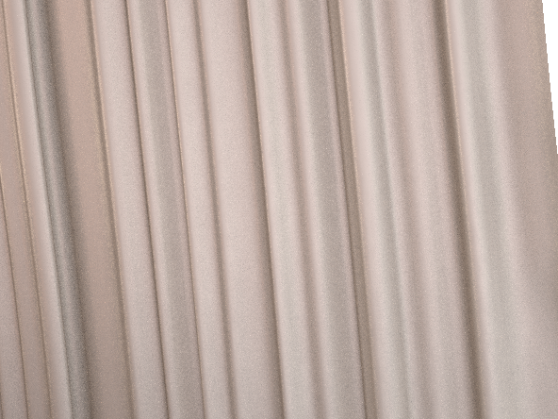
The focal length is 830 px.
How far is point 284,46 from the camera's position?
35.8 inches

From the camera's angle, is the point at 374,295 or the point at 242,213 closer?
the point at 374,295

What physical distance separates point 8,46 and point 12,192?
21cm

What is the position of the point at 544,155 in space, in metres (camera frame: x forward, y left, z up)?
(0.77, -0.24, 0.05)

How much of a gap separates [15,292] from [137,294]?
24 centimetres

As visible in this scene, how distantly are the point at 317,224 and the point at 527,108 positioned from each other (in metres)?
0.25

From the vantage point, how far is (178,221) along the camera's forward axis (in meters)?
1.03

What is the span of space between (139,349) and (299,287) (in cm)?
25

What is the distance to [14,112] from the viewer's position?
113 centimetres

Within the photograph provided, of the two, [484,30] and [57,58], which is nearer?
[484,30]

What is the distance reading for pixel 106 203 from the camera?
1.07 metres

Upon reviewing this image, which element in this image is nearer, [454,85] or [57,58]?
[454,85]

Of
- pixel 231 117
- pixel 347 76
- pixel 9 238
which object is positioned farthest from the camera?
pixel 9 238

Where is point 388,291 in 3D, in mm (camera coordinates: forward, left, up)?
(867, -111, -83)

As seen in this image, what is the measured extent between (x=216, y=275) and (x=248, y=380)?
5.0 inches

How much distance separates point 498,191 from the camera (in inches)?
31.7

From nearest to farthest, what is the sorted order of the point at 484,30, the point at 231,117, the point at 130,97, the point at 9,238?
the point at 484,30
the point at 231,117
the point at 130,97
the point at 9,238

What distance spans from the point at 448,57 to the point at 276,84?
0.66ft

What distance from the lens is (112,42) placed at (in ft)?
3.38

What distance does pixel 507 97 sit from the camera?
79 centimetres

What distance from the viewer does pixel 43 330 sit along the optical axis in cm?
115

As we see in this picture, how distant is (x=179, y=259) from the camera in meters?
1.04

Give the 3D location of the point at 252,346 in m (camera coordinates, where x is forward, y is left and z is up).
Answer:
(0.97, 0.03, -0.16)
